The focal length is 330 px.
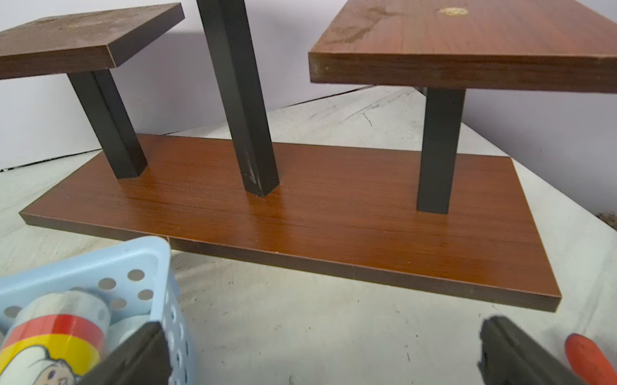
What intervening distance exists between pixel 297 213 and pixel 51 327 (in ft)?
0.590

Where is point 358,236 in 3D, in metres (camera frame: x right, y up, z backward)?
(0.041, -0.032, -0.273)

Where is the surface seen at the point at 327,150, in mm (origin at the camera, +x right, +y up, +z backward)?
(23, 47, -373)

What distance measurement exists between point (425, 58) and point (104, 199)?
340mm

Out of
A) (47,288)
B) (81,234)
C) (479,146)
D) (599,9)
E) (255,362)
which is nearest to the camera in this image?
(47,288)

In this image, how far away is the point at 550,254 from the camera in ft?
0.837

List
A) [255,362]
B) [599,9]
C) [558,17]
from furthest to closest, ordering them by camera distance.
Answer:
[599,9]
[255,362]
[558,17]

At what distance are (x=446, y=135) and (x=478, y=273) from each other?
3.71 inches

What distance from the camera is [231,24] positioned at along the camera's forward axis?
22.8 centimetres

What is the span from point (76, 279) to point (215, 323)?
0.093 metres

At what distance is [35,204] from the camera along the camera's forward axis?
0.355 m

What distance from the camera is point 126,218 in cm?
32.2

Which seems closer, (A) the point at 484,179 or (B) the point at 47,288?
(B) the point at 47,288

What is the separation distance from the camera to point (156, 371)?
0.102 m

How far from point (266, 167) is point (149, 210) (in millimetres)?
120

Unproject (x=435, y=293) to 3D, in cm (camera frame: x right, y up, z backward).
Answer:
(9.2, -6.6, -24.1)

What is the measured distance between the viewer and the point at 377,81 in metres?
0.159

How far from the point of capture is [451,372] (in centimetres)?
20.4

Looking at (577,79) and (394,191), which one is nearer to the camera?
(577,79)

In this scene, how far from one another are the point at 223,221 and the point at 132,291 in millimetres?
111

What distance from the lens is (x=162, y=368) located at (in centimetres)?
10.5

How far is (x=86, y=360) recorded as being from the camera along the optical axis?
16.3 cm

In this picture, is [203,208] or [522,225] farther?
[203,208]
